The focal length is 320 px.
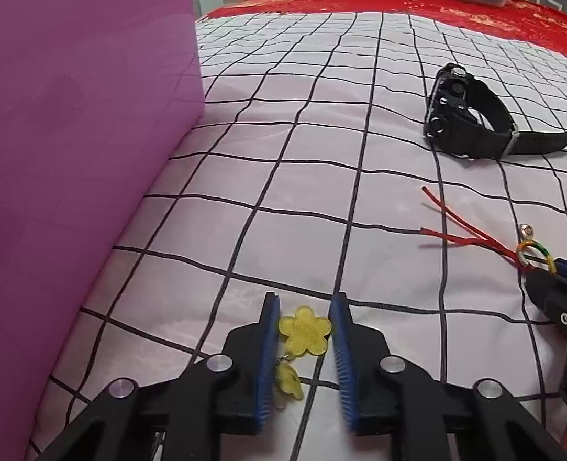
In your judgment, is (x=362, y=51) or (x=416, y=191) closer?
(x=416, y=191)

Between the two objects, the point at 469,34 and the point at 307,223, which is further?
the point at 469,34

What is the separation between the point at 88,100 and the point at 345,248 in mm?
133

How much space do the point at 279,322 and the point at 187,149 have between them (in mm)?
141

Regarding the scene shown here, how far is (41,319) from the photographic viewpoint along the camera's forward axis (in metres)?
0.105

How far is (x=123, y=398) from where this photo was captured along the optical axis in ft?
0.214

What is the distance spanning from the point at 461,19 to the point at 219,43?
0.520m

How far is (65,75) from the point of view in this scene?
9.6 centimetres

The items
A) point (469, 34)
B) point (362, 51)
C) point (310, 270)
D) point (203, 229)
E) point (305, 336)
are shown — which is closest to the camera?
point (305, 336)

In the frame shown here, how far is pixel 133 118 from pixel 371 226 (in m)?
0.136

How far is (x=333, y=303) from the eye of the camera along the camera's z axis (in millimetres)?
118

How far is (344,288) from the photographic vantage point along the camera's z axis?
4.93 inches

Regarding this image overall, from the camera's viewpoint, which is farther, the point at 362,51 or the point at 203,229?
the point at 362,51

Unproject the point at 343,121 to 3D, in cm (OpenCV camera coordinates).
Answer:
(4.0, -7.4, 20.7)

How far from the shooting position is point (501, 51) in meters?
0.334

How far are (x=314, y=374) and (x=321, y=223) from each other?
0.231ft

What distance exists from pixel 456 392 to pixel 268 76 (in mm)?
278

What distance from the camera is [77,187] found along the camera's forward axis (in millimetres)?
121

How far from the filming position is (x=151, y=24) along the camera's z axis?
140mm

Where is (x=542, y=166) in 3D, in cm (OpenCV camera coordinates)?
(17.8, -4.4, 16.6)

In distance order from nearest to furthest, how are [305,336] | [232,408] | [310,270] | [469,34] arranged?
[232,408] < [305,336] < [310,270] < [469,34]

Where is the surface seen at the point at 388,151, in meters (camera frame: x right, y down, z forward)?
(0.063, -0.048, 0.183)

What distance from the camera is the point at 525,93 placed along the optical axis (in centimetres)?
24.0
